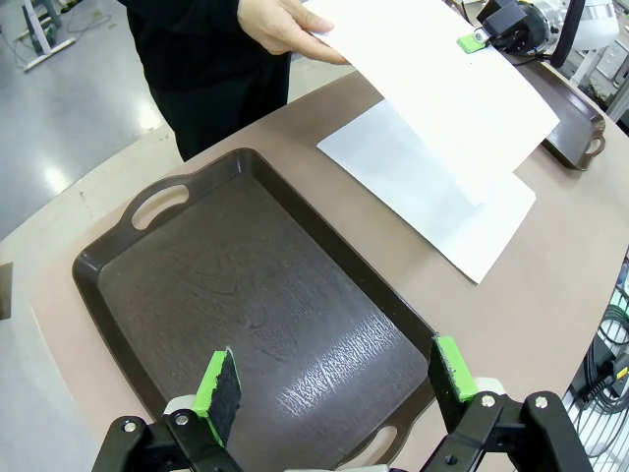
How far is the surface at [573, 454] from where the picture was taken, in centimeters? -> 6.0 centimeters
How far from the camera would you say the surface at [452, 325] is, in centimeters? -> 39.9 centimeters
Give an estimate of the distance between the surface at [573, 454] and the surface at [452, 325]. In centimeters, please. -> 35.7 centimeters
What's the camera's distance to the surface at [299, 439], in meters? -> 0.329 meters
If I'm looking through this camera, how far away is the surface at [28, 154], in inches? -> 58.0 inches
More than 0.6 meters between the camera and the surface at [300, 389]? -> no
